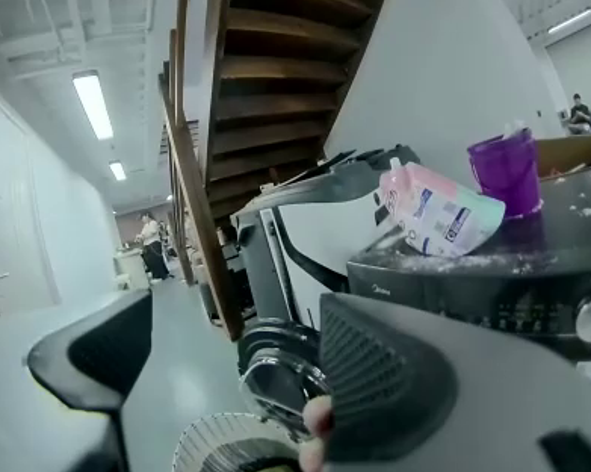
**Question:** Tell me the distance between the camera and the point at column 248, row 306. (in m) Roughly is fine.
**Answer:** I'd estimate 2.0m.

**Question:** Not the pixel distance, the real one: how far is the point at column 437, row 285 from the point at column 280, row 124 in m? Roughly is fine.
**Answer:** It comes to 1.7m.

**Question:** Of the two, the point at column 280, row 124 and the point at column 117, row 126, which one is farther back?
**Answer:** That would be the point at column 117, row 126.

